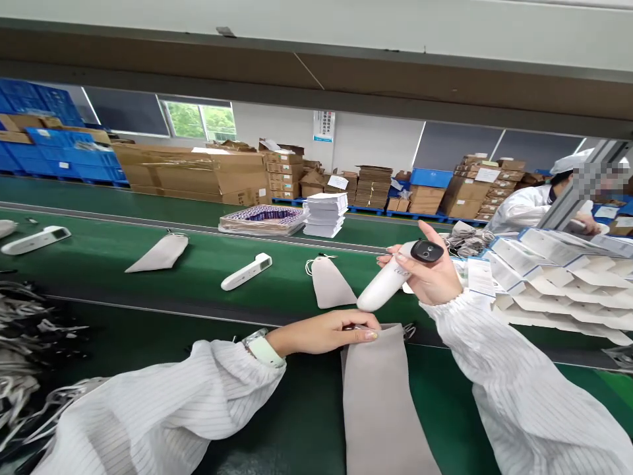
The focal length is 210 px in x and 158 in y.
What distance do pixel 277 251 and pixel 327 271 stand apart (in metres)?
0.227

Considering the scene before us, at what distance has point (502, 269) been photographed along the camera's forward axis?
0.412m

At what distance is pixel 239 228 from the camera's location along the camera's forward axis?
2.431ft

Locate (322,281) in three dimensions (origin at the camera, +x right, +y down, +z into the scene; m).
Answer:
(0.015, 0.128, 0.451)

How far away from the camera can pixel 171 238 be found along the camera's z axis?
2.105ft

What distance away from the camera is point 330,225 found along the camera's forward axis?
69.7 centimetres

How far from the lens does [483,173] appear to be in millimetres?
2422

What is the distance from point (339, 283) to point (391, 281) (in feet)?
0.688

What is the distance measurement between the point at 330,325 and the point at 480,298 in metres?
0.173

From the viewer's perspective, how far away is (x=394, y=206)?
10.437ft

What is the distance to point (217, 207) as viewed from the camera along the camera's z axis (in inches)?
49.09

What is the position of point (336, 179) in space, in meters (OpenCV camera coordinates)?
(0.316, -1.147, 3.092)

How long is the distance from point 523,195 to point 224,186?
1416mm

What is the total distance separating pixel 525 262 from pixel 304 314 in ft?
1.610

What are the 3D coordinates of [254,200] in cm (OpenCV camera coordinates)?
(-37.3, -31.3, 141.2)

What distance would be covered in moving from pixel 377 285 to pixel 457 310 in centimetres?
9.7

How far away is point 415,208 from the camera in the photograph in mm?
3050

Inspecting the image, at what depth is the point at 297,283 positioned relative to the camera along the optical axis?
471mm
